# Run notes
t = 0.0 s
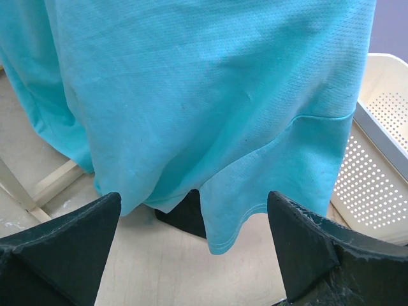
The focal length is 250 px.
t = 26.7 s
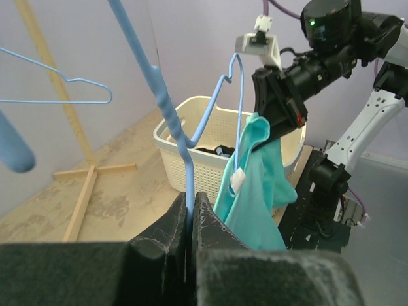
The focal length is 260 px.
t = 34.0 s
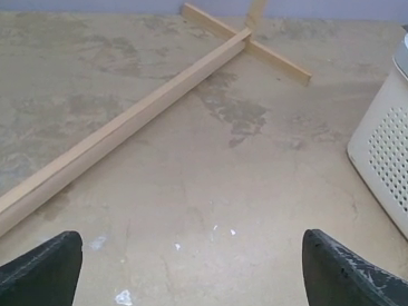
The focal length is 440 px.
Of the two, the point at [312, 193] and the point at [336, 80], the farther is the point at [336, 80].
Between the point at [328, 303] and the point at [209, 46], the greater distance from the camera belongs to the point at [209, 46].
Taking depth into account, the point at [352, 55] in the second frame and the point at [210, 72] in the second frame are 698 mm apart.
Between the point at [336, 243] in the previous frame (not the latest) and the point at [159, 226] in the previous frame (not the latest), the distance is 633 mm.
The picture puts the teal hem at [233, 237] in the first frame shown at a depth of 229 mm.
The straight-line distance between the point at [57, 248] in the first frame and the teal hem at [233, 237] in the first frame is 169 mm.
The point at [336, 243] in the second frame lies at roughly 597 mm from the camera.
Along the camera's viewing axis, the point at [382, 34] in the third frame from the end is 792 mm out.
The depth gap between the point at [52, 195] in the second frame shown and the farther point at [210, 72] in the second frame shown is 223 mm.
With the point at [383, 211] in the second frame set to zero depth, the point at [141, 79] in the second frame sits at 407 mm.
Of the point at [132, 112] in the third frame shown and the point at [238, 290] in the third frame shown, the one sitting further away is the point at [132, 112] in the third frame shown.
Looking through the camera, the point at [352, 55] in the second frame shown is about 362 mm away.
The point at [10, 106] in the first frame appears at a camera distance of 454 mm.
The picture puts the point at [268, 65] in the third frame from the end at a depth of 138 mm.
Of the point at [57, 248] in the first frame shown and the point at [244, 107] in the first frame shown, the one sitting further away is the point at [244, 107] in the first frame shown.
